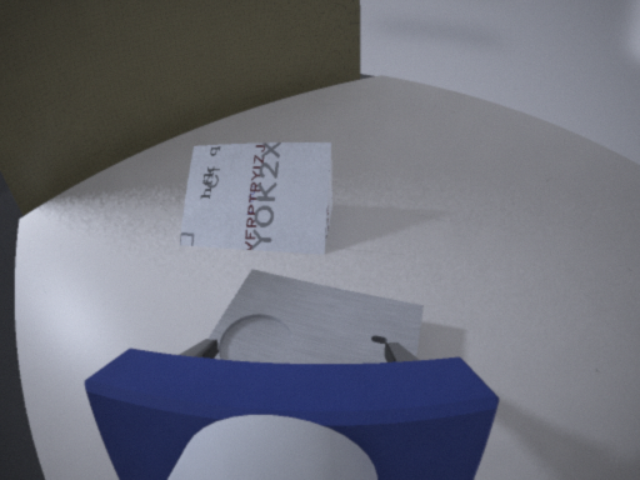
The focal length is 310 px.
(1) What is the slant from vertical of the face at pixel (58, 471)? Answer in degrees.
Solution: 90 degrees
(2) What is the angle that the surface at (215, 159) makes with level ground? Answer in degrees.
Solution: 43 degrees
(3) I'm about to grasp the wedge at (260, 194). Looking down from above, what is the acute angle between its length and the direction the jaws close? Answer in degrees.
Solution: 7 degrees
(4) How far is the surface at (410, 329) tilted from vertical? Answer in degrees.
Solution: 90 degrees
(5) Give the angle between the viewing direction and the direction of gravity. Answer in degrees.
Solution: 50 degrees
